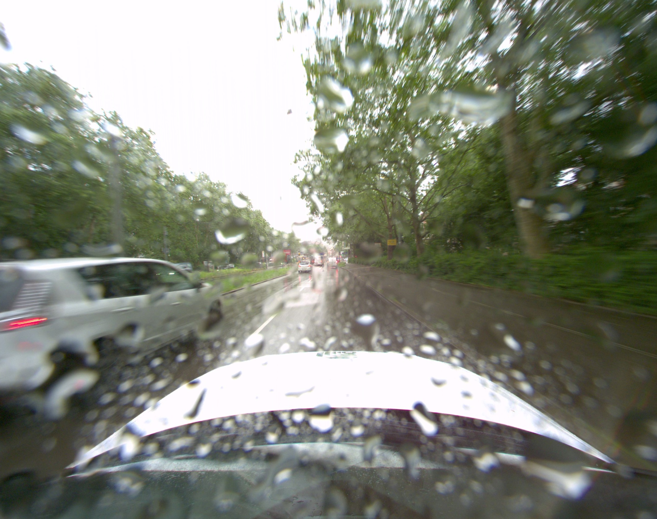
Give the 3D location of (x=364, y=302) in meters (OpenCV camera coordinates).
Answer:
(1.10, 1.53, 8.64)

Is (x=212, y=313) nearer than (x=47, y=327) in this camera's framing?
No

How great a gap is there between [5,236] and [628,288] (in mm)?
37438

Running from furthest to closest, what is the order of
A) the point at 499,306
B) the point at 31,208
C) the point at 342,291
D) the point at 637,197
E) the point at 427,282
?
the point at 342,291, the point at 31,208, the point at 427,282, the point at 637,197, the point at 499,306

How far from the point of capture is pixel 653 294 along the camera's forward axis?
485 centimetres

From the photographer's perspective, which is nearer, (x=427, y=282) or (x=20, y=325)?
(x=20, y=325)

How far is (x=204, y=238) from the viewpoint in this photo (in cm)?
6630

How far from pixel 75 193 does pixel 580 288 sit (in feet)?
89.9

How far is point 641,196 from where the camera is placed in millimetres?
7845

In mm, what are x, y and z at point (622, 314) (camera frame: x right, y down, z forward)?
(5967, 1153, 5070)

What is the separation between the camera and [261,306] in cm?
839

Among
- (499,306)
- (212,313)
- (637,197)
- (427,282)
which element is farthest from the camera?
(427,282)

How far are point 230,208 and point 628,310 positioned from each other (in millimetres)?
58232

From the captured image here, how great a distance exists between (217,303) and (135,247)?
142ft

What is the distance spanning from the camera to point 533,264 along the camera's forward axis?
7.80m

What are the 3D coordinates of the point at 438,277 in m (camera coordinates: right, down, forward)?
(6.34, 1.18, 14.80)

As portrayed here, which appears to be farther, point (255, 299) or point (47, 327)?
point (255, 299)

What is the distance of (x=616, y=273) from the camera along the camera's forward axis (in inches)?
213

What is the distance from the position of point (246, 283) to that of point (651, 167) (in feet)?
56.1

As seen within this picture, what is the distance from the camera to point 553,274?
7.19 m

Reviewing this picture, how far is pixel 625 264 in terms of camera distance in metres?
5.22

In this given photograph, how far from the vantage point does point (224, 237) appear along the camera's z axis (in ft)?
249

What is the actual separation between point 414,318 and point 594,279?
14.5ft
